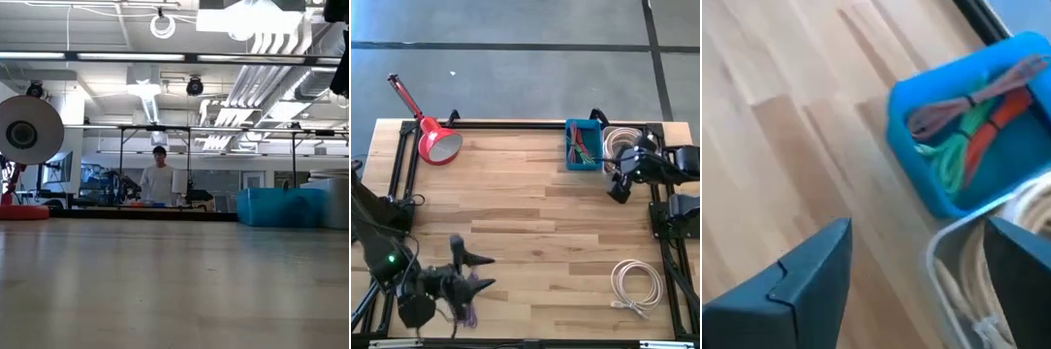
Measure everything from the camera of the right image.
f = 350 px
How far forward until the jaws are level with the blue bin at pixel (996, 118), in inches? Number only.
10.1

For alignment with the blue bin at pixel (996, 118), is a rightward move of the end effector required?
Yep.

